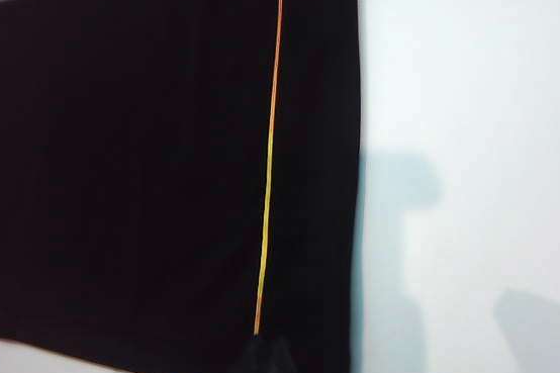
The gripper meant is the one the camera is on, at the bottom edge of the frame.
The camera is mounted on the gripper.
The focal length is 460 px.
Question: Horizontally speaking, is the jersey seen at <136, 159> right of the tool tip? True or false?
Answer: False

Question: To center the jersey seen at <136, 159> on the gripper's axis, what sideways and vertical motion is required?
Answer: Move the gripper 0.091 m left and 0.043 m down.

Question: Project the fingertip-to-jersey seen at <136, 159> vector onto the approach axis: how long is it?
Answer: Still 0.157 m.

